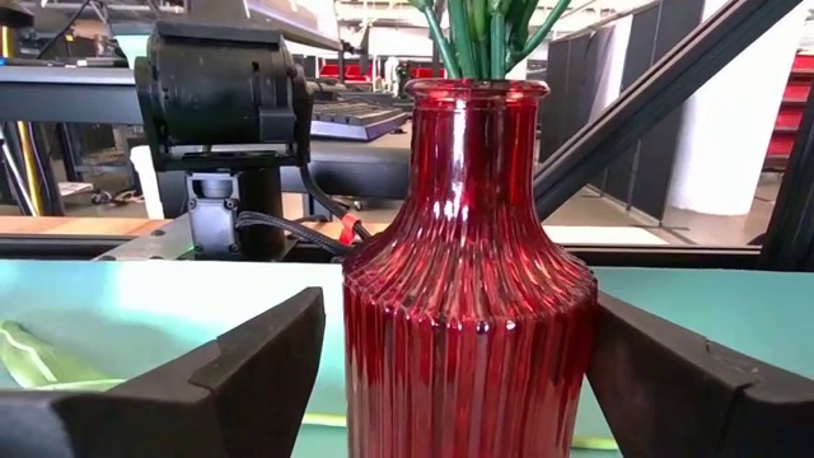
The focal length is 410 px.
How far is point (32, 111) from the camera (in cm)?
50.9
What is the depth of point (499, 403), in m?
0.08
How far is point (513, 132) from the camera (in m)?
0.08
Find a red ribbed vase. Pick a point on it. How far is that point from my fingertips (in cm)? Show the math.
Where the fingertips would meet: at (448, 304), depth ≈ 11.0 cm
Red ribbed vase: at (469, 293), depth ≈ 7.8 cm
Forward = object depth - fingertip depth = 7.8 - 11.0 = -3.2 cm
Right of the fingertips ≈ 0.1 cm
Down from the fingertips ≈ -0.8 cm
Straight-line distance = √(forward² + right² + down²) = √((-3.2)² + 0.1² + (-0.8)²) = 3.3 cm
